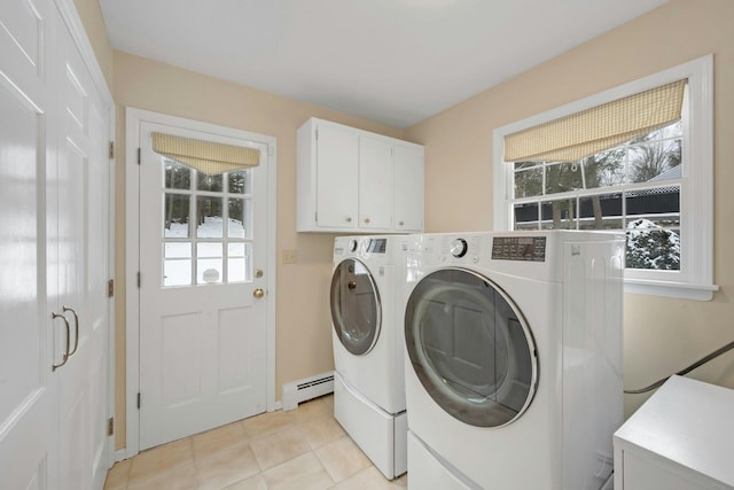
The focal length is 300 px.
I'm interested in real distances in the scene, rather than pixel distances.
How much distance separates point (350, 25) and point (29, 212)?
1.56 metres

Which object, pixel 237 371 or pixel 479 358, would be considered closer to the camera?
pixel 479 358

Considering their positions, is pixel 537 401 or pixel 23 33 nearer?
pixel 23 33

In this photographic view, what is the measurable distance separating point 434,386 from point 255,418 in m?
1.52

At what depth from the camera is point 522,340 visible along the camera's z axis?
39.8 inches

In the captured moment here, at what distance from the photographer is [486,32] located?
5.39ft

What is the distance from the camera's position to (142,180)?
1.83 meters

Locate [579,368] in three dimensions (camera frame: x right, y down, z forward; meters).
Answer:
(0.74, 0.43, 1.04)

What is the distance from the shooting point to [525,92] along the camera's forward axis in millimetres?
2004

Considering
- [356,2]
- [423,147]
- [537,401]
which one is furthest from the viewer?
[423,147]

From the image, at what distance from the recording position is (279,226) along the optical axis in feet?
7.54

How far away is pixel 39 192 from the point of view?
0.79 meters

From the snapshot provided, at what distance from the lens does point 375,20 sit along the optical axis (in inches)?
61.1

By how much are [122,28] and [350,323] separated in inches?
81.5

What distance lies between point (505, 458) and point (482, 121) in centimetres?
212

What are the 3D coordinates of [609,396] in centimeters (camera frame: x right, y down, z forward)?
(98, 61, 122)

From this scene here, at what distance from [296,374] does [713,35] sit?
3.03 metres

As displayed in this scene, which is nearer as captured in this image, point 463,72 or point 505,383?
point 505,383

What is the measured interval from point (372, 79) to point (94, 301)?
6.74 feet

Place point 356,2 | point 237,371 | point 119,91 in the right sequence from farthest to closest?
point 237,371, point 119,91, point 356,2

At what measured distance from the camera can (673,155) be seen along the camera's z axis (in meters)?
1.48

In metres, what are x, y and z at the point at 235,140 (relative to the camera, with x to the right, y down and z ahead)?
(-0.93, -0.74, 2.13)

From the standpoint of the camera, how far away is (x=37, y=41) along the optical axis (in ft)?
2.65
